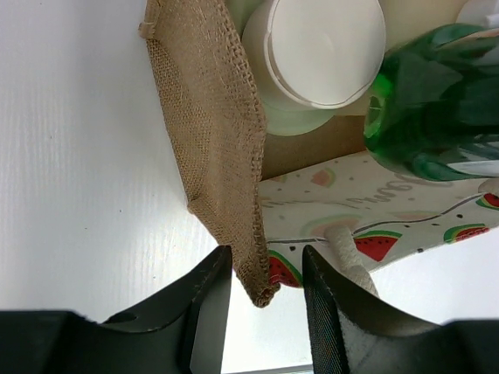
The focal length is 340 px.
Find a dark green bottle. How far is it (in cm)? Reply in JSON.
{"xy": [453, 115], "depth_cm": 11.1}
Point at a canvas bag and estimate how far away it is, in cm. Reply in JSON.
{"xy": [204, 80], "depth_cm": 15.8}
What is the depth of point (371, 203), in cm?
20.9
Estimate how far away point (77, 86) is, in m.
0.232
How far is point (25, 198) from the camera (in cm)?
23.9
